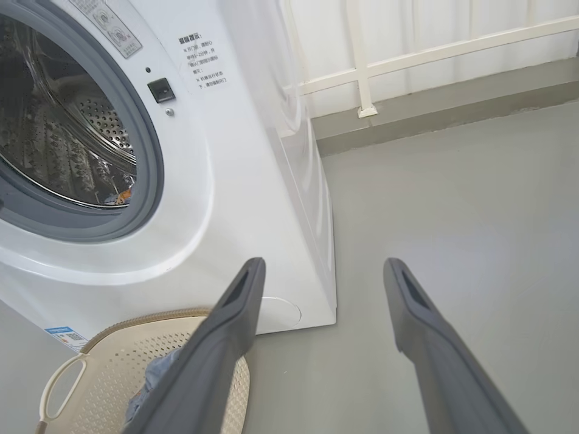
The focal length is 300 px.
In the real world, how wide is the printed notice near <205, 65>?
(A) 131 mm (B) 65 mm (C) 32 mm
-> C
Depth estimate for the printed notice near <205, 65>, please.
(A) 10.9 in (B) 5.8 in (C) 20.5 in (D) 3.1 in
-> A
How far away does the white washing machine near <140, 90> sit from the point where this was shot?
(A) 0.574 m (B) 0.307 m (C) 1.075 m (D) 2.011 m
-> B
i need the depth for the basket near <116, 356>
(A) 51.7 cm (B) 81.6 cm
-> A
